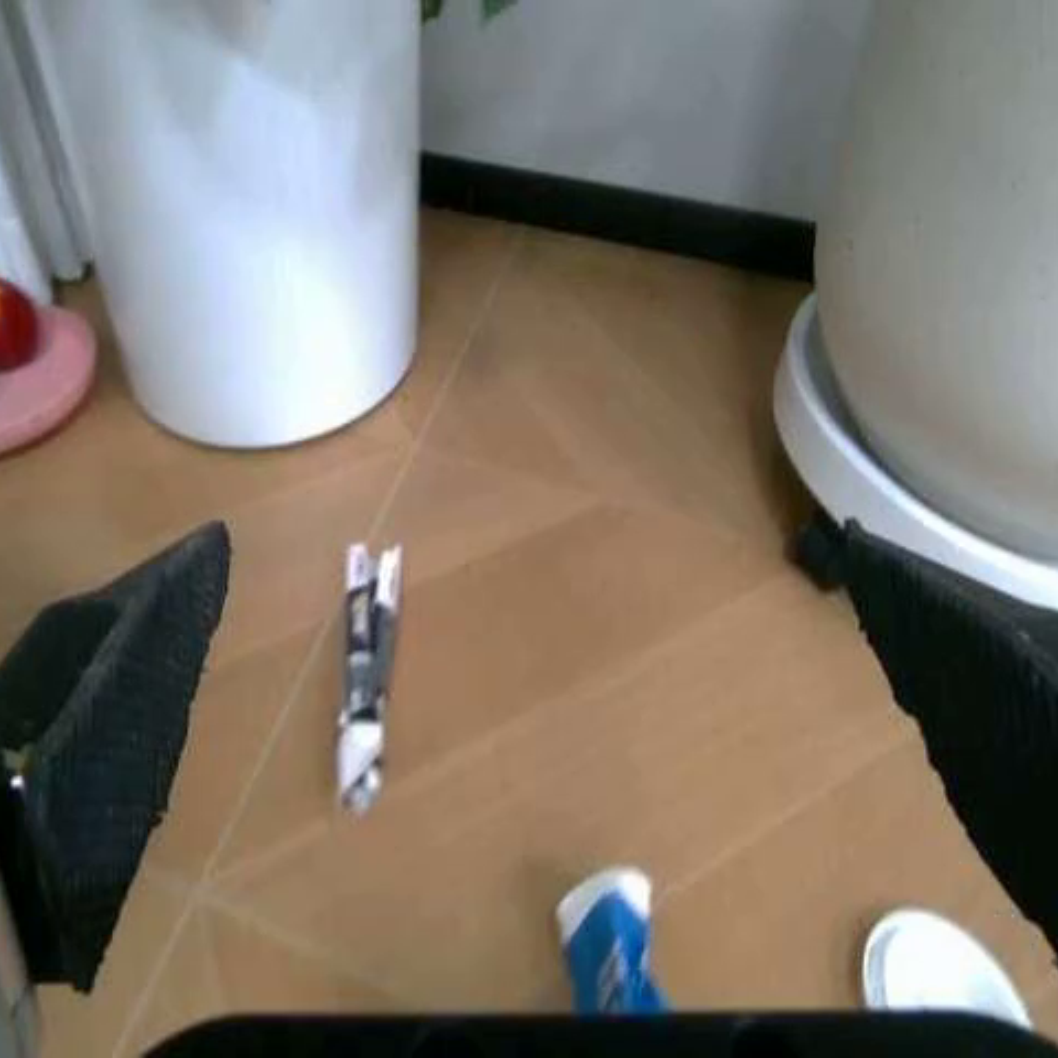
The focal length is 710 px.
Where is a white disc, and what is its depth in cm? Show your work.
Pixel: (946, 966)
Opposite edges: (863, 954), (1006, 972)
Size in the image = sqrt((1006 - 863)^2 + (972 - 954)^2) = 144 px
Physical size: about 8.4 cm
Distance from the camera = focal length * physical size / size in the image = 710 * 8.4 / 144 = 41.4 cm
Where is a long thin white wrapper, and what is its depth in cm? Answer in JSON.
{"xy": [366, 668], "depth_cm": 52.7}
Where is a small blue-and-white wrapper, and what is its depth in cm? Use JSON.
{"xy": [609, 937], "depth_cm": 40.2}
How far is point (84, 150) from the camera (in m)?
0.637
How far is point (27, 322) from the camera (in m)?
0.803
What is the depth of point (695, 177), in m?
0.951
